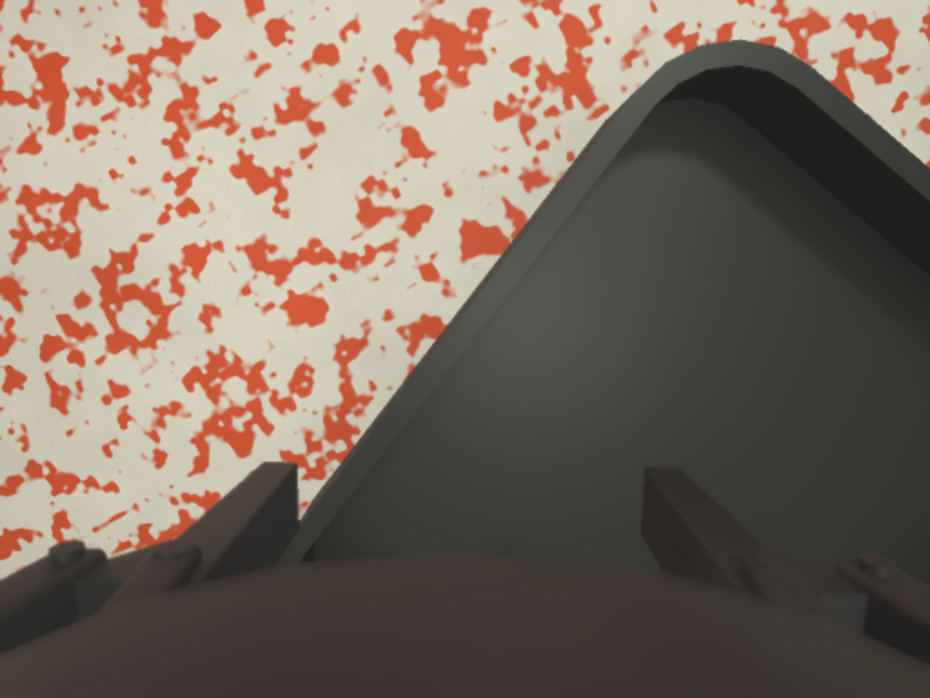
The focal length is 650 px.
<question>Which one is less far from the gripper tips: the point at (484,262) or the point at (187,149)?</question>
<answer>My pick is the point at (484,262).</answer>
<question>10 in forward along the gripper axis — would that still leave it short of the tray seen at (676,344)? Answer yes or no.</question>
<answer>No.</answer>
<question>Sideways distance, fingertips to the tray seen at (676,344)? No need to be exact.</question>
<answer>For the tray seen at (676,344): 3 in right.</answer>
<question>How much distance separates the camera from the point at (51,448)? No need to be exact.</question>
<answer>I'd estimate 10 in.</answer>
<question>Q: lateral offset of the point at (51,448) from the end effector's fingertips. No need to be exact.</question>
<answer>It comes to 6 in left.</answer>
